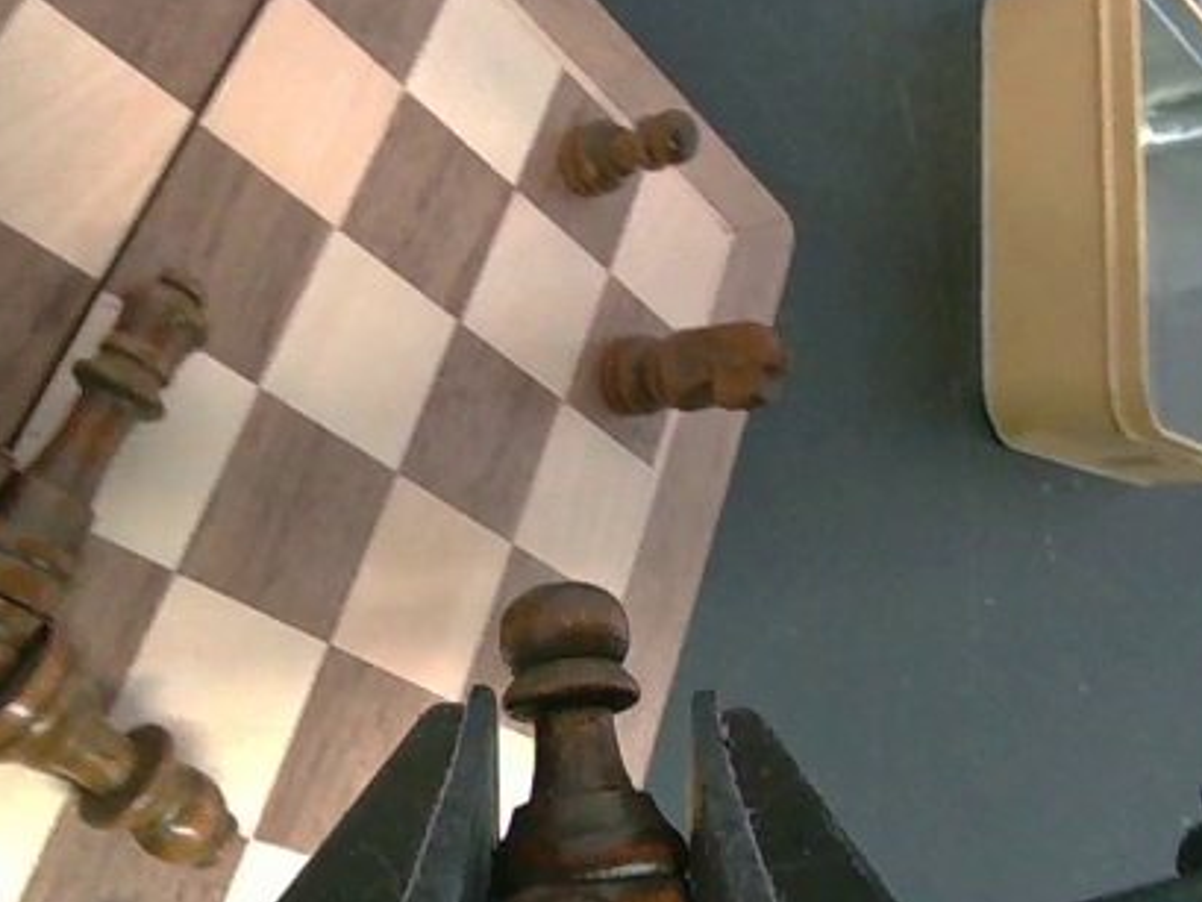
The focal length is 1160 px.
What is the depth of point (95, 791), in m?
0.149
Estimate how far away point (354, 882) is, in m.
0.061
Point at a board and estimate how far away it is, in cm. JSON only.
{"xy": [236, 30], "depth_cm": 18.1}
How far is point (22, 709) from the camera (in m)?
0.135
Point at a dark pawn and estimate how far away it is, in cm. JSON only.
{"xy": [601, 154], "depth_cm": 22.8}
